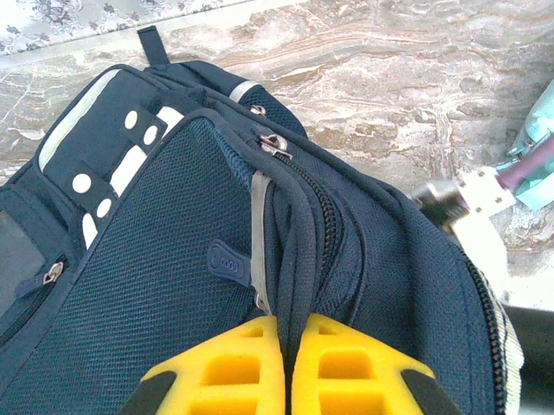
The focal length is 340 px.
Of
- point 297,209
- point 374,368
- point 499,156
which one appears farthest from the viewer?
point 499,156

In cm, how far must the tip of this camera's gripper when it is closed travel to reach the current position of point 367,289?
2.7

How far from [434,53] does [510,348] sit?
17.54 inches

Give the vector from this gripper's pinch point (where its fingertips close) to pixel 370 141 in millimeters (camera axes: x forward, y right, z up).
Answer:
(299, 101, 112)

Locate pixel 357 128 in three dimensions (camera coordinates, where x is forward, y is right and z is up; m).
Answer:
(0.397, 0.090, 0.093)

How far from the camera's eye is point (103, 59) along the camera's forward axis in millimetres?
420

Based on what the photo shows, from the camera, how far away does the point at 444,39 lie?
0.44 meters

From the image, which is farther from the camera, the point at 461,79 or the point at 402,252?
the point at 461,79

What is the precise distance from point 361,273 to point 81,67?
1.510 feet

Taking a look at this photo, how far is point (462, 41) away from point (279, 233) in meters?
0.48

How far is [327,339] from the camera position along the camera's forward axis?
2.95 inches

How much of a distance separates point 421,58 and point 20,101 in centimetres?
49.4

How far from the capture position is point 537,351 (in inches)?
5.72

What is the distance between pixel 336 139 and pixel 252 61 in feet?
0.48

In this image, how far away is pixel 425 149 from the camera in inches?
15.39

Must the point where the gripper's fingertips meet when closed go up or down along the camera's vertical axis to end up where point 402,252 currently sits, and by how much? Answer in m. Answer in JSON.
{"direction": "up", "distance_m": 0.021}

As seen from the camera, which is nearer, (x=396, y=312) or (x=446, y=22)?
(x=396, y=312)

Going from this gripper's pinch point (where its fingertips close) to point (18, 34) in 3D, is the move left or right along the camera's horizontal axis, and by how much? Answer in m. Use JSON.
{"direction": "left", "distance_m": 0.326}

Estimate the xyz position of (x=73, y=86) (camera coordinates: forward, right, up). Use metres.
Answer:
(0.406, -0.251, 0.148)

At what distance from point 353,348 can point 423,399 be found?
0.060ft

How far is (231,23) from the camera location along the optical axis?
44.1cm

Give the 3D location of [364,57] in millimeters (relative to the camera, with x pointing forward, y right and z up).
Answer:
(429, 106, 191)

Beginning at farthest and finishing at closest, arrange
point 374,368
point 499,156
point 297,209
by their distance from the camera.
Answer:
point 499,156 → point 297,209 → point 374,368

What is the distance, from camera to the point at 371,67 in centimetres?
42.4

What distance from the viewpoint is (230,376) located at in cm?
7.2

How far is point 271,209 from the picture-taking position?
10.0 cm

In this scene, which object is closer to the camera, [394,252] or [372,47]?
[394,252]
